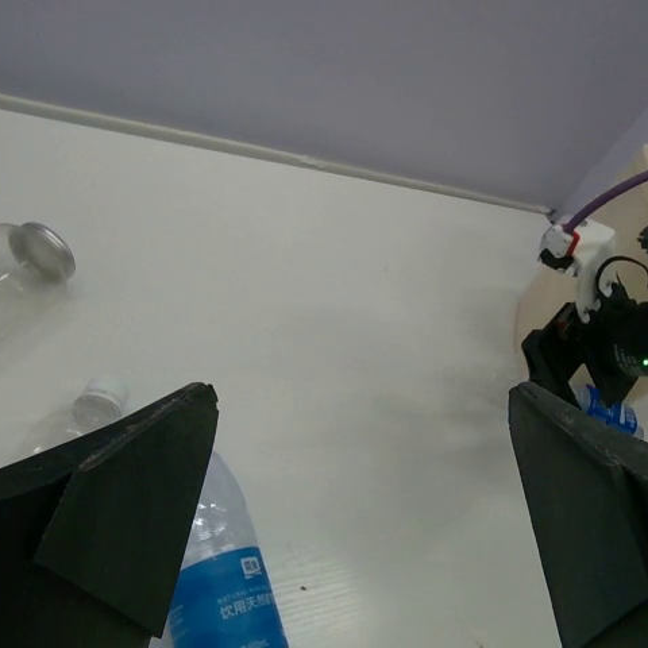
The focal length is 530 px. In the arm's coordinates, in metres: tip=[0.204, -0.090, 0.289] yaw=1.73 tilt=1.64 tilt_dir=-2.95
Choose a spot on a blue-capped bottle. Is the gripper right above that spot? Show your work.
Blue-capped bottle: pixel (224, 608)
Spot straight below the gripper: (197, 614)
Offset right in the image ≈ 0.014 m
Offset up in the image ≈ 0.003 m
Image right, in the arm's axes = (cos(yaw), sin(yaw)) = (cos(1.73), sin(1.73)) = (-0.159, 0.987)
Image up, in the arm's axes = (-sin(yaw), cos(yaw)) = (-0.987, -0.159)
Move = offset right × image right + offset up × image up = 0.014 × (-0.159, 0.987) + 0.003 × (-0.987, -0.159) = (-0.005, 0.013) m
Goal = tip + move = (0.204, -0.090) + (-0.005, 0.013) = (0.199, -0.077) m
Distance to move = √((-0.005)² + 0.013²) = 0.014 m
Lined up (within 0.02 m)? 0.014 < 0.02, so yes
